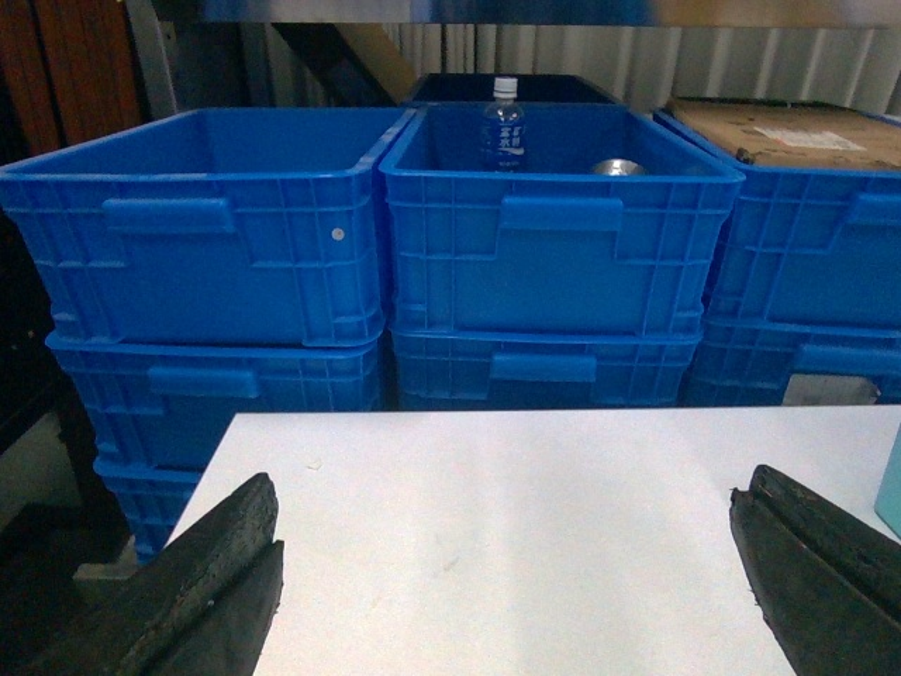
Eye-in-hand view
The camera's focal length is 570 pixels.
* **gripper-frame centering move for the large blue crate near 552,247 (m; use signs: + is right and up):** 0.075, -0.111
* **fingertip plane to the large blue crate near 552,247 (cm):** 41.6
